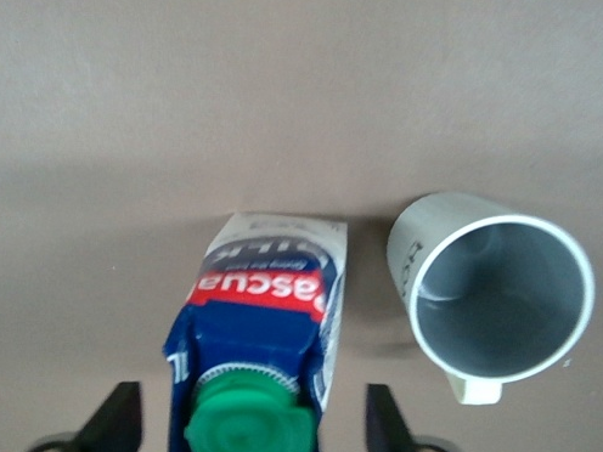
Q1. What's the distance from my viewpoint to the spot at 354,288? Use a full sentence.
A1. The estimated depth of the spot at 354,288 from the camera is 31.7cm.

Q2. In three-dimensional space, how far apart are the milk at 253,383 and the spot at 315,328? Use a full sentence.
A2. The milk at 253,383 and the spot at 315,328 sit about 2.3cm from each other.

Q3. What's the straight distance from the spot at 451,94 over to the spot at 354,288? Use a full sentence.
A3. As the crow flies, the spot at 451,94 to the spot at 354,288 is 13.6cm.

Q4. Give me the range from the camera to the spot at 315,328. Use a full sentence.
A4. The scene depth at the spot at 315,328 is 13.4cm.

Q5. Who's farther from the camera here, the milk at 253,383 or the spot at 332,205? Use a full sentence.
A5. Of the milk at 253,383 and the spot at 332,205, the one with the larger depth is the spot at 332,205.

Q6. Who is nearer to the camera, the spot at 326,261 or the spot at 518,174? Use a full sentence.
A6. The spot at 326,261 and the spot at 518,174 differ in depth, and the closer of them is the spot at 326,261.

Q7. Tell me how far into the scene the spot at 359,12 sits, measured from the camera. Use a full sentence.
A7. The estimated depth of the spot at 359,12 from the camera is 28.0cm.

